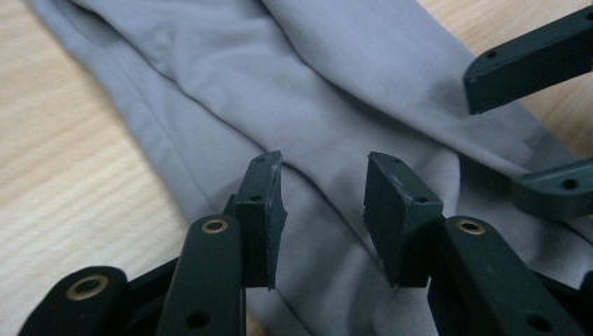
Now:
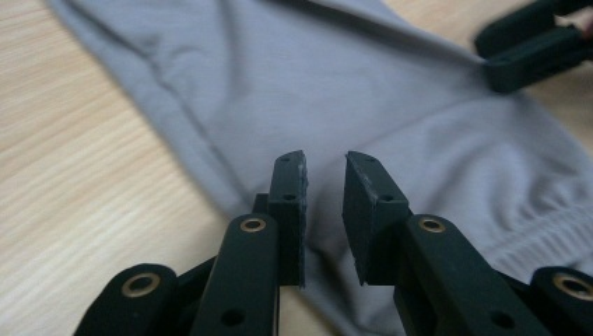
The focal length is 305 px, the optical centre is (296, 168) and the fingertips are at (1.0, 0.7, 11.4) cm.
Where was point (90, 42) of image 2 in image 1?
[75, 48]
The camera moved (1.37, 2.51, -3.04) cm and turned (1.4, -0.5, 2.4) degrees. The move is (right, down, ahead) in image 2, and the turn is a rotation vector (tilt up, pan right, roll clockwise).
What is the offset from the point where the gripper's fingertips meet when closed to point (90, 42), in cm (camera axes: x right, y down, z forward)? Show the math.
Same point in image 1: (75, 48)
Lens distortion: small
Without the rotation = (75, 48) rotated by (-1.4, 0.5, -2.4) degrees = (76, 66)
Shift in y = 66 − 42 = 24 px
Pixels from centre = 66 − 168 = -102 px
Depth = (focal length × move down − pixels from centre × move ahead) / shift = (305 × 2.51 − (-102) × (-3.04)) / 24 = (765.55 − 310.08) / 24 = 455.47 / 24 = 19.0 cm
Right of the camera ≈ -13.0 cm
Down from the camera ≈ -8.0 cm
Offset = (right, down, depth) − fingertips = (-13.0, -8.0, 19.0) − (1.0, 0.7, 11.4) = (-14.0, -8.7, 7.6) cm
Would the fingertips close on that exact spot? no
